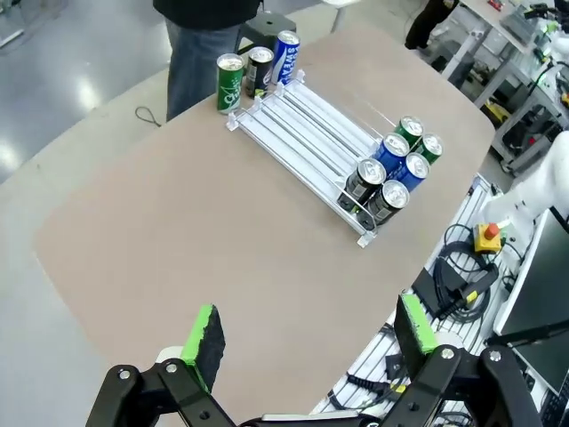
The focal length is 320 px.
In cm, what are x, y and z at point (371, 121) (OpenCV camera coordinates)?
(21.5, -23.7, 75.2)

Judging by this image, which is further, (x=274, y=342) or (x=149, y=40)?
(x=149, y=40)

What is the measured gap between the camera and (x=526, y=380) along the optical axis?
624mm

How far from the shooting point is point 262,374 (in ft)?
1.595

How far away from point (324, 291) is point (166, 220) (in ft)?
1.021

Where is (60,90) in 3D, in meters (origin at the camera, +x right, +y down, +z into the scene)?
(-1.475, -0.838, 1.633)

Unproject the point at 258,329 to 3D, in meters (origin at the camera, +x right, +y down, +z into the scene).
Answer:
(-0.043, 0.187, 0.515)

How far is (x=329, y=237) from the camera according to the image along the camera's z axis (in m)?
0.607

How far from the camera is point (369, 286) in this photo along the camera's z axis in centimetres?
58.3

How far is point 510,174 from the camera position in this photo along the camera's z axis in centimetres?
212.8

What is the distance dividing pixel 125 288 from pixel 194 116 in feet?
1.259

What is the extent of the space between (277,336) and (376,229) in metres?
0.270

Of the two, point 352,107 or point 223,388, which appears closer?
point 223,388

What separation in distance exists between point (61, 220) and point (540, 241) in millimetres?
1340

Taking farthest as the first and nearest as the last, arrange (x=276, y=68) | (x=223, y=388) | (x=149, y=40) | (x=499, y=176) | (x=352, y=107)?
1. (x=499, y=176)
2. (x=149, y=40)
3. (x=352, y=107)
4. (x=276, y=68)
5. (x=223, y=388)

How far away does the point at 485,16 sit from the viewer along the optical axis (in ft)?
4.504

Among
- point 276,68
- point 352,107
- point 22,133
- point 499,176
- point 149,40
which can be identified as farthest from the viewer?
point 499,176

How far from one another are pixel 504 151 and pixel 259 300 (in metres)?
2.420

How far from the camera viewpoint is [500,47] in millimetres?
2214

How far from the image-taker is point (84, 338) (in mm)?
1168

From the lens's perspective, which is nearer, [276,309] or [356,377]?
[276,309]

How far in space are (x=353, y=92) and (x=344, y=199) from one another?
34.9 cm

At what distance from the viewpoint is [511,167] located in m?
2.061
